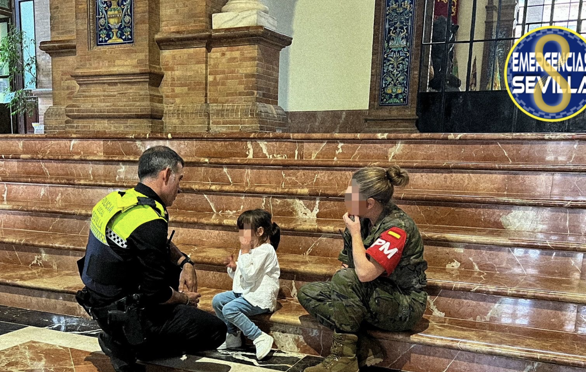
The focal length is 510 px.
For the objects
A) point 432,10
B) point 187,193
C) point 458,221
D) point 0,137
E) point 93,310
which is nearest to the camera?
point 93,310

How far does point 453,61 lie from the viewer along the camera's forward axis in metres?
8.12

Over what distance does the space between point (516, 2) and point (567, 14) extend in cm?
86

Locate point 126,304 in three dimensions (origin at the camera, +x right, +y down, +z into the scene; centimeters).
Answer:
(-88, 62, 266)

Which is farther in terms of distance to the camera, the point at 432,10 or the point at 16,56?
the point at 16,56

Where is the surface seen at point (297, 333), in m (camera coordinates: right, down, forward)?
(0.03, 0.91, 3.12)

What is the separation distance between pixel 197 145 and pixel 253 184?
0.96 m

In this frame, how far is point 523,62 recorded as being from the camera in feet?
26.2

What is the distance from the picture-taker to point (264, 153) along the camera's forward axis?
5126mm

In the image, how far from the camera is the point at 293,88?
28.3 feet

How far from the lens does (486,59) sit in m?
8.22

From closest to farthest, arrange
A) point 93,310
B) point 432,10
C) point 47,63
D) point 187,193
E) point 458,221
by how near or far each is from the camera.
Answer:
point 93,310, point 458,221, point 187,193, point 432,10, point 47,63

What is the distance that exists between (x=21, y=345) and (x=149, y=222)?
1.38 m

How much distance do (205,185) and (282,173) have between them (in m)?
0.73

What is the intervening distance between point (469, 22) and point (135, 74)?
5330 mm

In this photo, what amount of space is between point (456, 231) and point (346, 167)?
4.03 feet

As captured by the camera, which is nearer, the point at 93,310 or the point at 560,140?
the point at 93,310

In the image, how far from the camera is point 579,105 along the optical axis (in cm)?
759

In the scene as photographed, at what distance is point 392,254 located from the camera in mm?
2643

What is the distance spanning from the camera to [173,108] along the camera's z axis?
6607mm

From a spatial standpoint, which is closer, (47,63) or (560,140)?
(560,140)

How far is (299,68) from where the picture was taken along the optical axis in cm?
856

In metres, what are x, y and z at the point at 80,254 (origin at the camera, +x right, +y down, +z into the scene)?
(-1.80, 0.58, 4.30)
